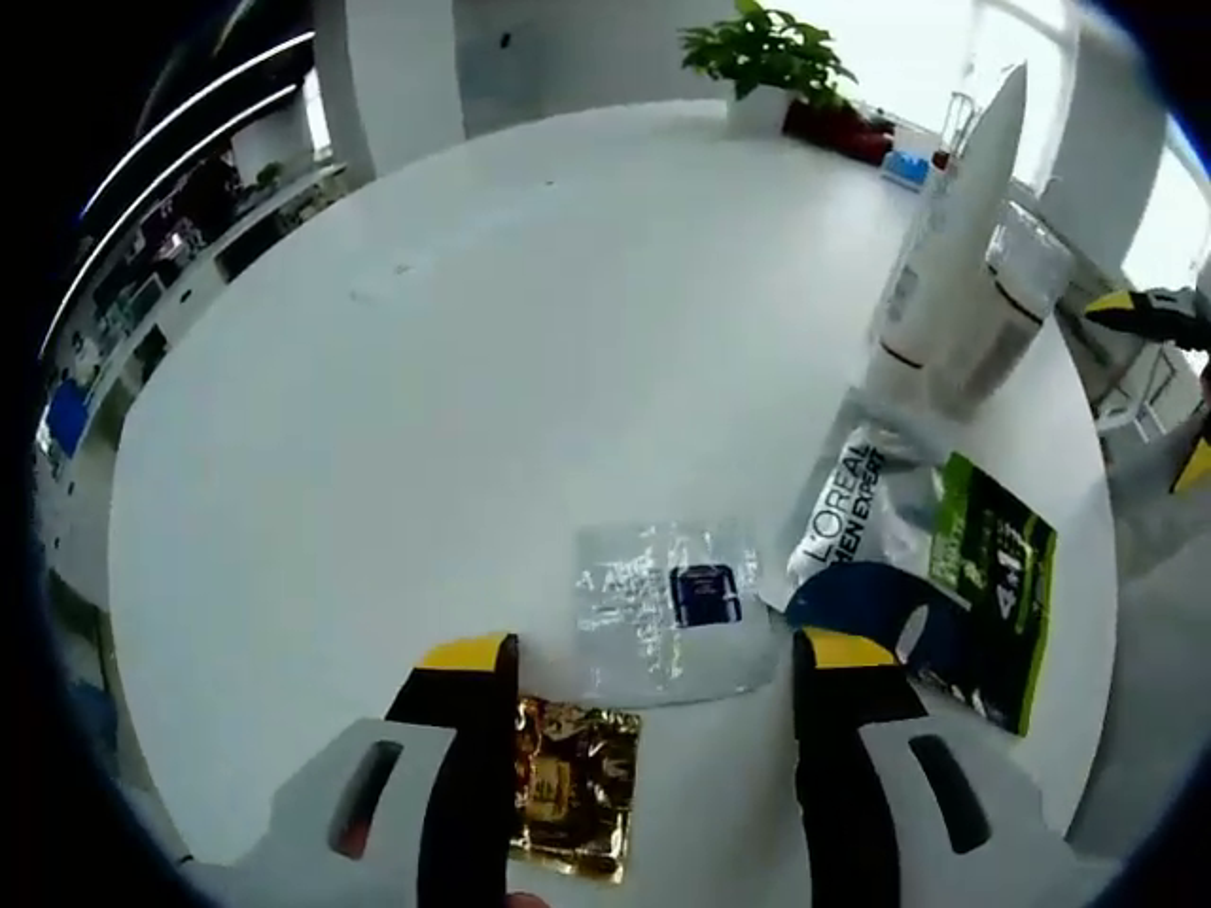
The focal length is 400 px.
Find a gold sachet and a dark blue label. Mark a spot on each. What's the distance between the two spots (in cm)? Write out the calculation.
Gold sachet: at (574, 780), depth ≈ 9.6 cm
Dark blue label: at (684, 604), depth ≈ 13.0 cm
Offset across the image ≈ 6.3 cm
Depth offset = 13.0 - 9.6 = 3.4 cm
Total distance = √(offset across the image² + depth offset²) = √(6.3² + 3.4²) = 7.2 cm
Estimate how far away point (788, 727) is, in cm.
10.6
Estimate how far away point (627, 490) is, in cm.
15.3
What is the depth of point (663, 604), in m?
0.130
